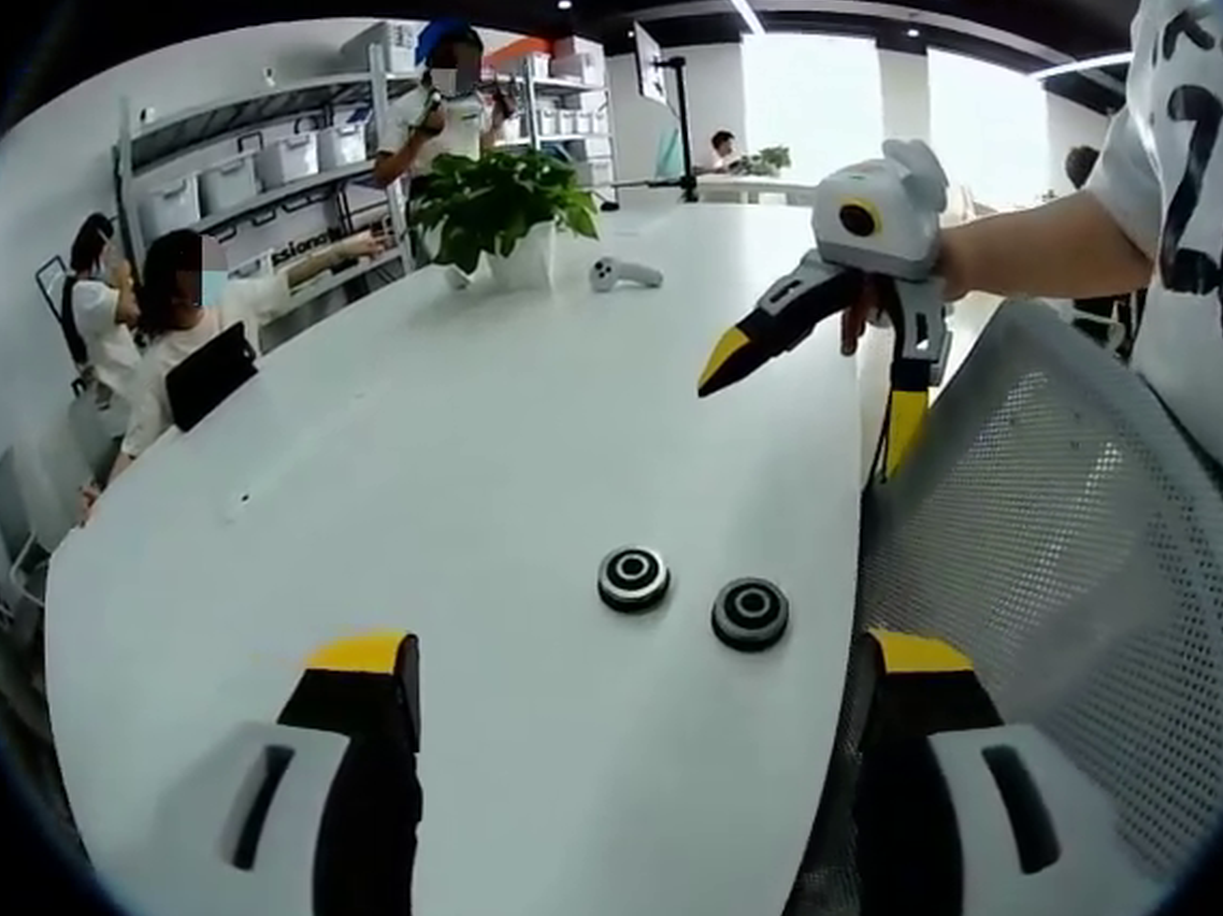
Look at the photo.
Q1. Teleop here, how wide is the small metal wheel near (632, 575) so I can set the jaws? In centimetres, please.
A1. about 4.2 cm

Q2. Work out how far the small metal wheel near (632, 575) is from the camera's viewpoint. In centimetres, please.
A2. about 26.0 cm

Q3. Measure how far the small metal wheel near (632, 575) and the white controller near (609, 269) are from each other. In centimetres, please.
A3. about 62.4 cm

Q4. At what distance from the camera does the white controller near (609, 269) appear? In centimetres, please.
A4. about 75.7 cm

